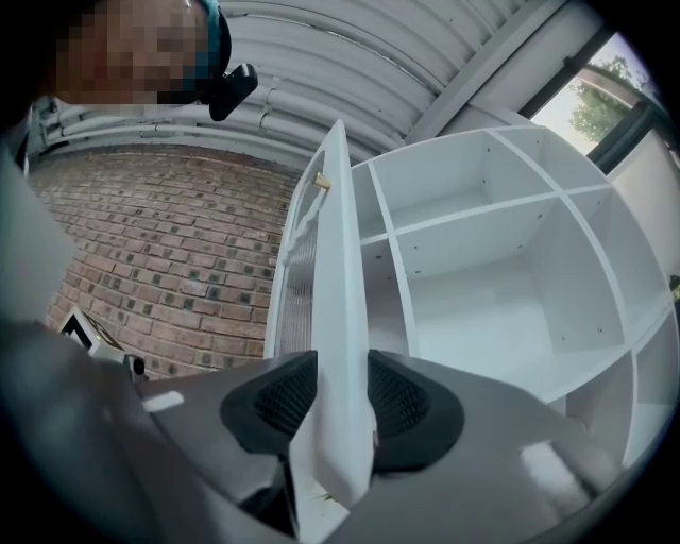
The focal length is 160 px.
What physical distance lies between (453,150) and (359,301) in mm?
586

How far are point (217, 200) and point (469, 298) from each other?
3.671ft

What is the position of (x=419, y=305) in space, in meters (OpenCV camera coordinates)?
(0.236, 0.105, 0.443)

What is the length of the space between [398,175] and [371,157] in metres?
0.66

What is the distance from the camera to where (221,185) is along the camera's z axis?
28.17 inches

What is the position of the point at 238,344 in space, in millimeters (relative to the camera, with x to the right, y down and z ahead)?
(-351, 258, 473)

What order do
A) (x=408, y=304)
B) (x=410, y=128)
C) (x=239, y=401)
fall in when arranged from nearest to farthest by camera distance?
1. (x=239, y=401)
2. (x=408, y=304)
3. (x=410, y=128)

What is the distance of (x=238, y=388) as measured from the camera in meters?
0.05

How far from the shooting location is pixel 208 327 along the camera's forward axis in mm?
449

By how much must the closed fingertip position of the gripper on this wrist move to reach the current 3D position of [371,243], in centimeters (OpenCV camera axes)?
(7.1, -10.7, 21.2)

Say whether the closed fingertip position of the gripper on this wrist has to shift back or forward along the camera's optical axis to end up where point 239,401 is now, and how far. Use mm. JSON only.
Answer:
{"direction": "back", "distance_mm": 62}

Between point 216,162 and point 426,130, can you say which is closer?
point 216,162

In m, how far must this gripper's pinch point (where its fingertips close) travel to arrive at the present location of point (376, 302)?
0.40

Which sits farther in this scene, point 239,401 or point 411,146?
point 411,146

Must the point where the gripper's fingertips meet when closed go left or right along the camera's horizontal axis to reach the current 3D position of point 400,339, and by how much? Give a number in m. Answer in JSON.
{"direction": "right", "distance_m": 0.174}

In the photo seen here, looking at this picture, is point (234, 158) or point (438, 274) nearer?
point (438, 274)

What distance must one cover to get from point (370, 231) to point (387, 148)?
724mm

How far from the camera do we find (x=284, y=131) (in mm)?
778

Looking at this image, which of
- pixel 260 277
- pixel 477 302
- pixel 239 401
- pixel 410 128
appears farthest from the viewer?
pixel 410 128

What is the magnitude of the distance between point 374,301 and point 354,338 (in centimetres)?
40.1

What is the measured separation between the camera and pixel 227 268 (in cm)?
56.7

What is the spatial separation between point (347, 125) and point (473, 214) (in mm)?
948

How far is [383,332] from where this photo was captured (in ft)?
1.47

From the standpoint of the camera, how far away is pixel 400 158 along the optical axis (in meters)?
0.43

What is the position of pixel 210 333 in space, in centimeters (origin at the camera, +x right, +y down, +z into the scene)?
(-44.5, 21.7, 44.6)

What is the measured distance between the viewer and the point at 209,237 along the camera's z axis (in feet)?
1.90

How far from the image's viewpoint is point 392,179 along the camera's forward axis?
0.49 metres
